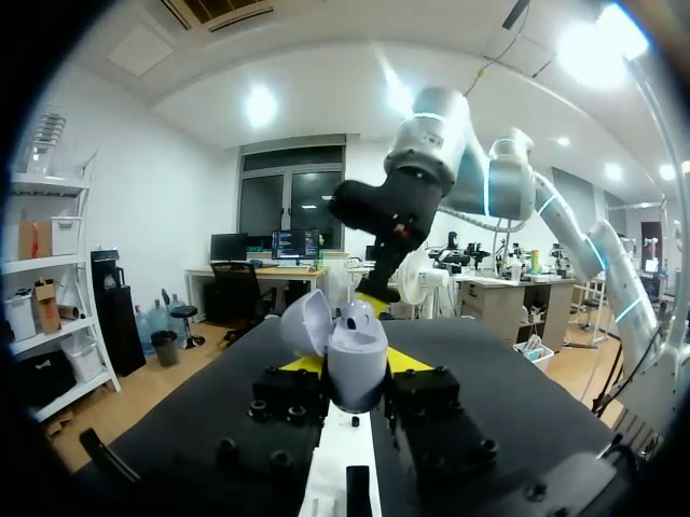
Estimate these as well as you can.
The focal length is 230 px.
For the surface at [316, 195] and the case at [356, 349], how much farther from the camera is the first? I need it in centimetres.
~297.7 cm.
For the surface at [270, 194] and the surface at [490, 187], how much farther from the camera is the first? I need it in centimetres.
~281.2 cm.
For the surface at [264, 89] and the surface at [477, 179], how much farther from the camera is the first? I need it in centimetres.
~125.5 cm.
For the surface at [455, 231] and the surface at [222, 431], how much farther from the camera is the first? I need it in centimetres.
~259.5 cm.
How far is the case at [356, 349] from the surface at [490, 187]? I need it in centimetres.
~32.9 cm.
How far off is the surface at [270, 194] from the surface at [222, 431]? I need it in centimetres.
~334.6 cm.
